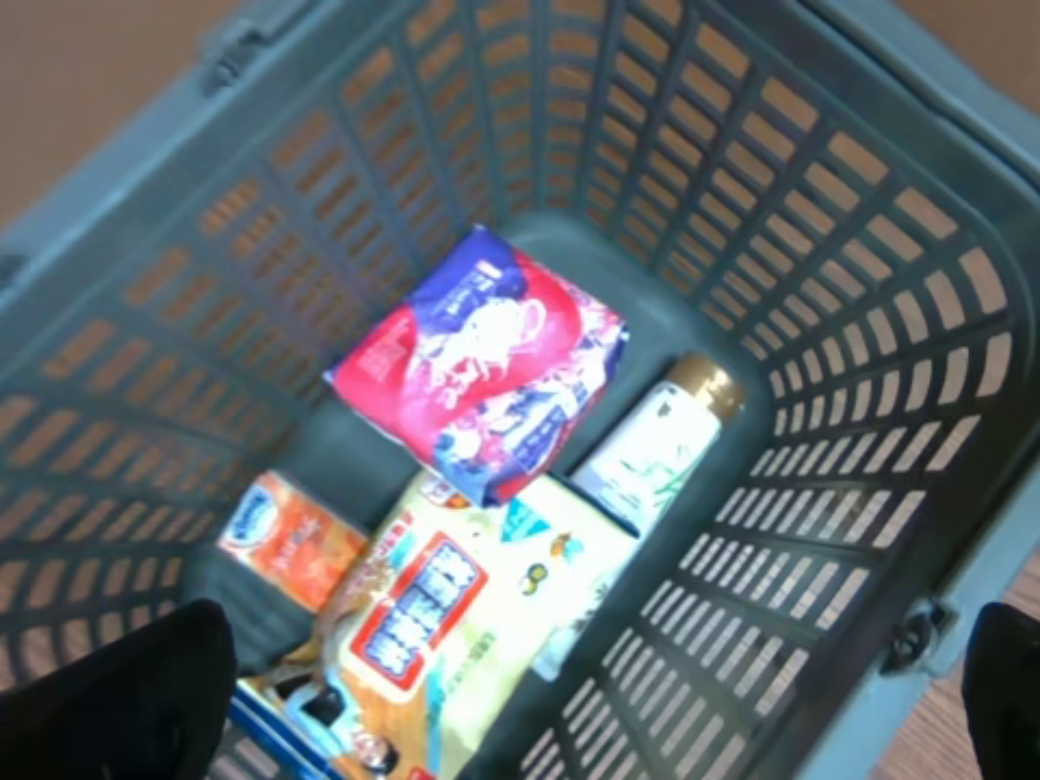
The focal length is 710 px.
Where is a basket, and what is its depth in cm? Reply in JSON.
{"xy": [750, 161], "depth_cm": 32.9}
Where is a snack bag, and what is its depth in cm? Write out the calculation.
Pixel: (477, 375)
Endpoints: (414, 451), (551, 275)
Size in the image = sqrt((551 - 414)^2 + (451 - 275)^2) = 223 px
True size ≈ 12.8 cm
Distance = focal length * true size / size in the image = 710 * 12.8 / 223 = 40.8 cm
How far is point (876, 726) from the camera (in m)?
0.205
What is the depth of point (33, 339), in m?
0.226
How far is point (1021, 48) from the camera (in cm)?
50.0
